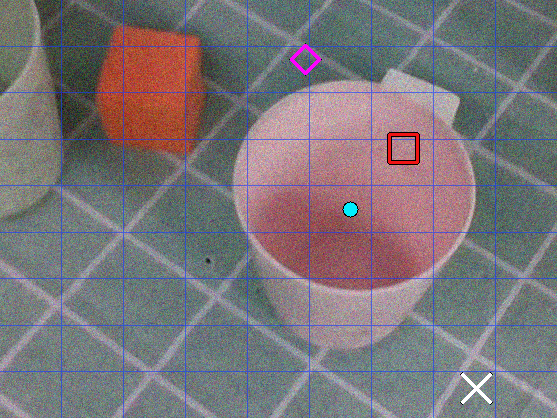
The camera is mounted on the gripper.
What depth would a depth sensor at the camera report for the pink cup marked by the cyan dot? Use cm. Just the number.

37.4

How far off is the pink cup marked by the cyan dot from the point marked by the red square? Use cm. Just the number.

4.9

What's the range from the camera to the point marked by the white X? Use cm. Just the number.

36.4

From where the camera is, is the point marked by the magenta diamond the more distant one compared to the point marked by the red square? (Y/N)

Y

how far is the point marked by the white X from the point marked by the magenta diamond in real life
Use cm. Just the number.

17.2

